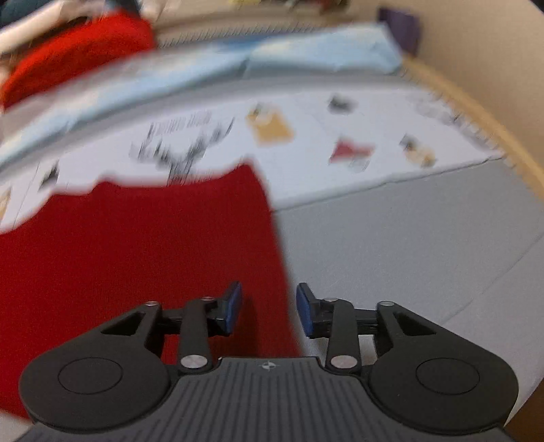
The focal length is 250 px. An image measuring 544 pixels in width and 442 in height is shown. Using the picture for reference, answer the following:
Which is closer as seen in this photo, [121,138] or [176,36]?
[121,138]

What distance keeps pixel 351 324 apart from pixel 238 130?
0.382m

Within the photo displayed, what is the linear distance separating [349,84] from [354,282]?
1.659 feet

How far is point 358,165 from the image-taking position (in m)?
0.341

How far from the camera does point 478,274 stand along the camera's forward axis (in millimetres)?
233

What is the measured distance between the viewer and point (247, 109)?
1.432 ft

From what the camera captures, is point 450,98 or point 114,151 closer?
point 114,151

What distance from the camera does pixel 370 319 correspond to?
0.270 ft

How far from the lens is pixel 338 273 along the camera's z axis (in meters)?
0.244

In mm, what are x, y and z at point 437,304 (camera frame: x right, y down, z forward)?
(177, 80, 218)

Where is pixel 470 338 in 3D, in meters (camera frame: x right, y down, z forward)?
(0.215, 0.118, 0.189)

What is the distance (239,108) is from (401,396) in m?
0.486

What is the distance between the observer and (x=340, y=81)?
0.535 metres

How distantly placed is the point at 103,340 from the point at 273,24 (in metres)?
1.330

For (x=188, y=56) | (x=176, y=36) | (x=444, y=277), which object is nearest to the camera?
(x=444, y=277)

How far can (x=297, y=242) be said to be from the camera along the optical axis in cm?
26.7

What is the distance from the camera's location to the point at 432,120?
0.443 metres

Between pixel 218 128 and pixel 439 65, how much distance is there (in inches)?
42.37

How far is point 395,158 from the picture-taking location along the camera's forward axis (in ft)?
1.164

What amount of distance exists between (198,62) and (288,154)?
0.467m

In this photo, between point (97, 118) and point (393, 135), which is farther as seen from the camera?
point (97, 118)

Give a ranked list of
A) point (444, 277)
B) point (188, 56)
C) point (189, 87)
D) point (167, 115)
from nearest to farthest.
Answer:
point (444, 277) → point (167, 115) → point (189, 87) → point (188, 56)

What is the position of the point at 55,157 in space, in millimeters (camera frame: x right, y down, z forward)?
(-465, -155, 392)
